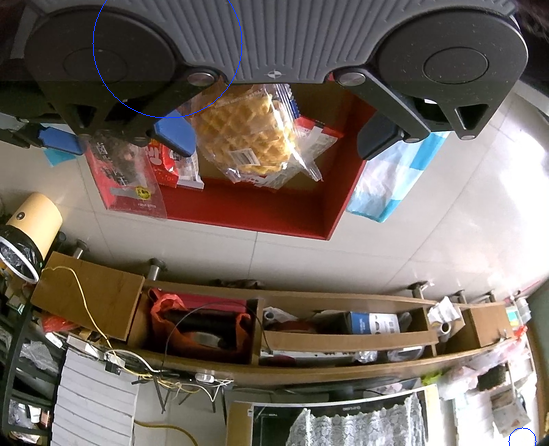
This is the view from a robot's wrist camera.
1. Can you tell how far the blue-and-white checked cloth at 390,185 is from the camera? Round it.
32 cm.
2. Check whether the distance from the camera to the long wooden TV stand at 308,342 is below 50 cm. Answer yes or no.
No.
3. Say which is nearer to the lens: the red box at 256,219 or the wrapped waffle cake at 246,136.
The wrapped waffle cake.
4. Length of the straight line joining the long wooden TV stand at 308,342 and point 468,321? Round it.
94 cm.
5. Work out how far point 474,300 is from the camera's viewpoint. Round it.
120 cm.
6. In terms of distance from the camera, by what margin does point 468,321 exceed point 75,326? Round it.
37 cm.
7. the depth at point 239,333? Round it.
74 cm.
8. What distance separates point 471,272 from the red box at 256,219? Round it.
125 cm.
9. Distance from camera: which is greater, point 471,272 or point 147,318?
Point 471,272.
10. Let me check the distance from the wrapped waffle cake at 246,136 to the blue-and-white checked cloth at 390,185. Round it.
22 cm.
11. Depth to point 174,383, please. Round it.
72 cm.
